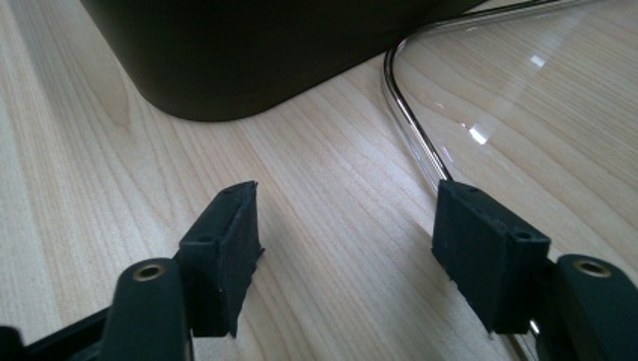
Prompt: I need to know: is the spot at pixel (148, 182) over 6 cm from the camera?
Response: Yes

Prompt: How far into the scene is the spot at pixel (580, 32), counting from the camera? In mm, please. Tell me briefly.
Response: Relative to the camera, the spot at pixel (580, 32) sits at a depth of 163 mm.

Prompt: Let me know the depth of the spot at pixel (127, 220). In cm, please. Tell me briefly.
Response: The spot at pixel (127, 220) sits 11.1 cm from the camera.

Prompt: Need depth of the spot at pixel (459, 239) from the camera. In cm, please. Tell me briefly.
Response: The z-distance from the camera to the spot at pixel (459, 239) is 7.9 cm.

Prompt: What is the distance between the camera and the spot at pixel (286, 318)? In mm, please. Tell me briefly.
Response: The z-distance from the camera to the spot at pixel (286, 318) is 95 mm.

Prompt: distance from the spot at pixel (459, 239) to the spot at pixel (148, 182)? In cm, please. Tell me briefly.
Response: Straight-line distance, the spot at pixel (459, 239) to the spot at pixel (148, 182): 10.4 cm.

